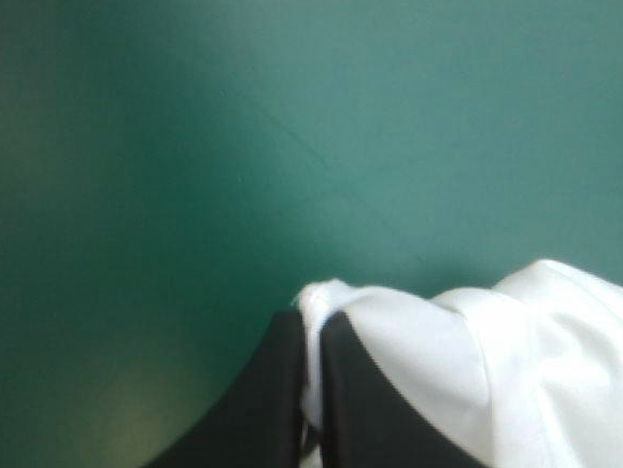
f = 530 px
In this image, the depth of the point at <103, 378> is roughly 0.264 m.
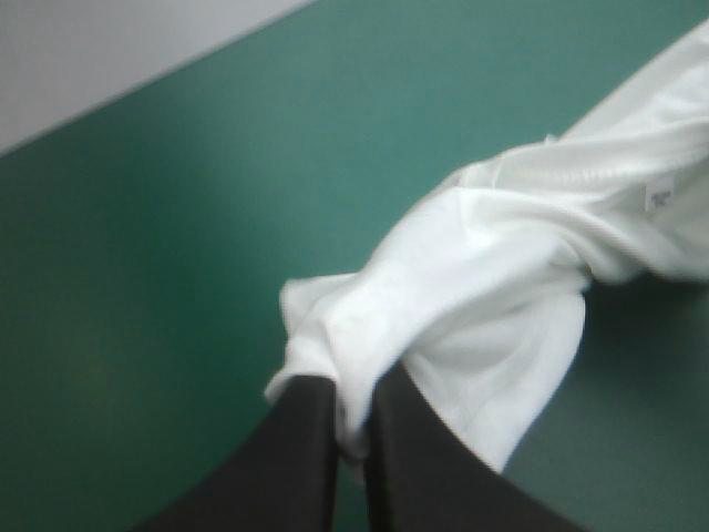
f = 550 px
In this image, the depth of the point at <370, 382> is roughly 0.098 m.
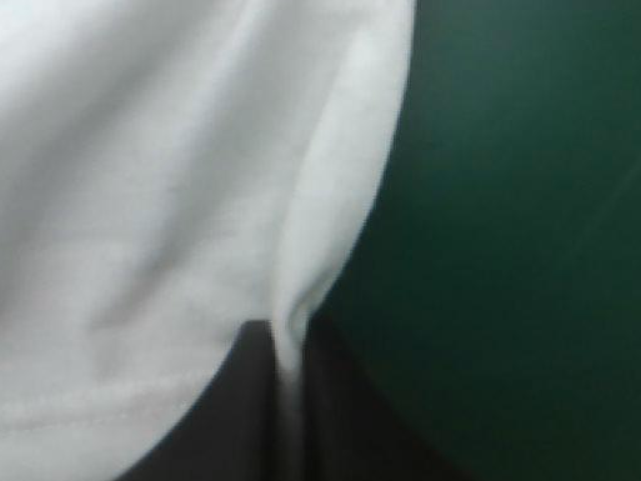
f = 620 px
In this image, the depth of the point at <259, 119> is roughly 0.096 m.
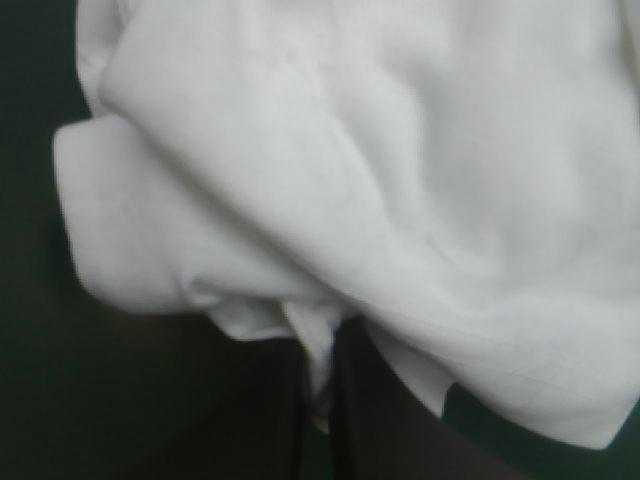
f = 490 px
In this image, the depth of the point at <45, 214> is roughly 0.116 m.
